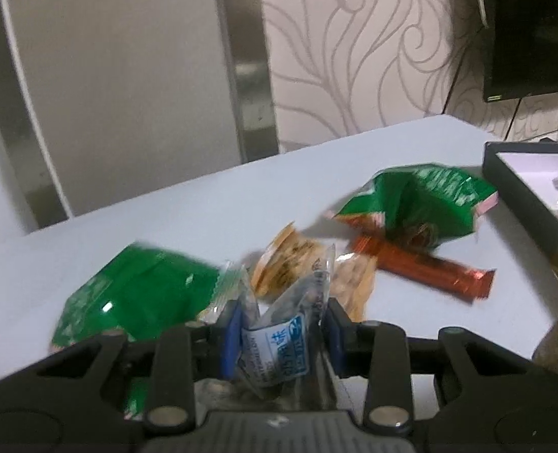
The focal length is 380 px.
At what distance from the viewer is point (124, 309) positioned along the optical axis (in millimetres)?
212

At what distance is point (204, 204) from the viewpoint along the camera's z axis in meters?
0.409

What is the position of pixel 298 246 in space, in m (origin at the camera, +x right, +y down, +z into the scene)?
(0.014, 0.014, 0.270)

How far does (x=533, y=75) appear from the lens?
65.8 cm

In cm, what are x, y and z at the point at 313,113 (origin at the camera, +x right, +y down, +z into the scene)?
(5.8, -19.2, 62.1)

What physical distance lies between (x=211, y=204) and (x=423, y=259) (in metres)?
0.230

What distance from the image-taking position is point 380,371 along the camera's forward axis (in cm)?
8.0

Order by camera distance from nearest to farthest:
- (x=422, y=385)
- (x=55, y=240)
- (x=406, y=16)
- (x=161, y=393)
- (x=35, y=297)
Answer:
(x=161, y=393), (x=422, y=385), (x=35, y=297), (x=55, y=240), (x=406, y=16)

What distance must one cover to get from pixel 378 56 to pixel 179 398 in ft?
2.174

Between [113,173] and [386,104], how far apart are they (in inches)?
19.40

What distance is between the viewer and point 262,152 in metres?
0.556

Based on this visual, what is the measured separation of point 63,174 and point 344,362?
494mm

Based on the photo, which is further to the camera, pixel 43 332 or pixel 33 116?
pixel 33 116

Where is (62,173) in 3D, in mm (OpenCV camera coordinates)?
(-302, -72, 462)

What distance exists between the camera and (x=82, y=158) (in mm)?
464

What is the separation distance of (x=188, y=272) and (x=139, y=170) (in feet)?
1.050

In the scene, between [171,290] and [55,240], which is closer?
[171,290]

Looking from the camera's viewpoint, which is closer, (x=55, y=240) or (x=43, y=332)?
(x=43, y=332)

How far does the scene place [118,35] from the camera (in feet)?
1.312

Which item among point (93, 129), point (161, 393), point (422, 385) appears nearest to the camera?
point (161, 393)

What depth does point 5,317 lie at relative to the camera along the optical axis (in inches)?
11.02

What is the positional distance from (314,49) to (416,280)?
43.4 centimetres

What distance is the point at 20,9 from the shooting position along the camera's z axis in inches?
12.83
